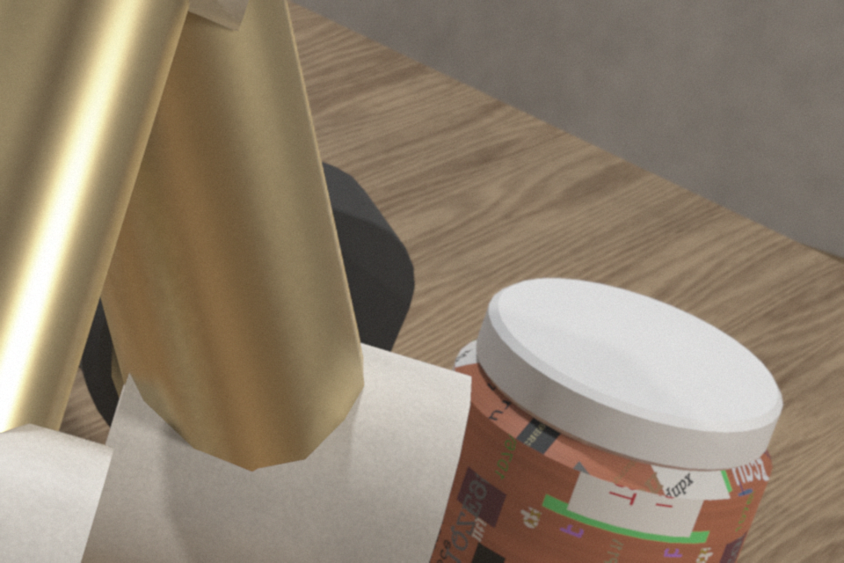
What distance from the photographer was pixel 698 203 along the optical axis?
4.416 feet

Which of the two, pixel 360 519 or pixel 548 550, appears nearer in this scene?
pixel 360 519

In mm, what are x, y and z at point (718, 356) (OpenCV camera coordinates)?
(80, 20, 876)

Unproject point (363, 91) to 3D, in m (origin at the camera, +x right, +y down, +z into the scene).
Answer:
(-0.024, -0.078, 1.344)

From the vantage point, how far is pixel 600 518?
83.4 cm

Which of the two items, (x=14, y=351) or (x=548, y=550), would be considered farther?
(x=548, y=550)

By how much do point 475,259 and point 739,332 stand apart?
0.343 feet

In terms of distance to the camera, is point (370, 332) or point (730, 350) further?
point (730, 350)

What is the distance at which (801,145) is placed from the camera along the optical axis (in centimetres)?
403.2

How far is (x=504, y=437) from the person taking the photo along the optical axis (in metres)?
0.84

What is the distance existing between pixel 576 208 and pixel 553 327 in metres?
0.44

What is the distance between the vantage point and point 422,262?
119.0 centimetres

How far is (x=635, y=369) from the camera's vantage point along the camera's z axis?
850 millimetres

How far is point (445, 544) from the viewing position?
85.6 centimetres

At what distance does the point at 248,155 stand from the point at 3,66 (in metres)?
0.06

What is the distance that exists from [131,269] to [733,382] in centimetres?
36.2

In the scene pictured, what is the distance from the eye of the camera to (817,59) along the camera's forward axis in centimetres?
399.2

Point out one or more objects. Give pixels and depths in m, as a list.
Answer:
- jar [606, 433]: 0.830 m
